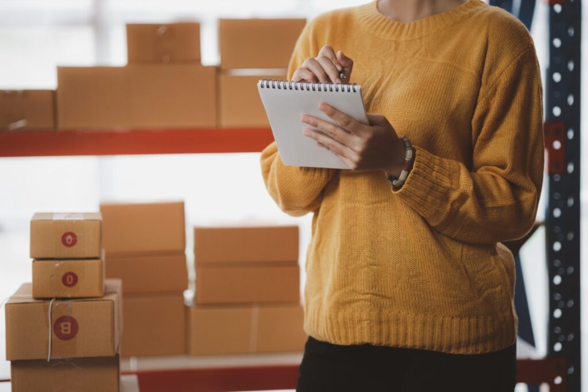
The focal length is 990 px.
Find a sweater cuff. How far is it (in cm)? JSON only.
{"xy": [429, 185], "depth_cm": 150.5}
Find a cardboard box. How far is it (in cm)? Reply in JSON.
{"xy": [137, 97], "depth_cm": 220.3}
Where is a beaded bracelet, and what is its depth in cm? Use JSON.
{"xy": [406, 165], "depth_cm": 150.6}
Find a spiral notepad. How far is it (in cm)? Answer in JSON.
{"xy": [307, 103], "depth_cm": 148.9}
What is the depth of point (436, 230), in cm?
156.6
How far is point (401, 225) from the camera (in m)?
1.56
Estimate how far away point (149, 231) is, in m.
2.29
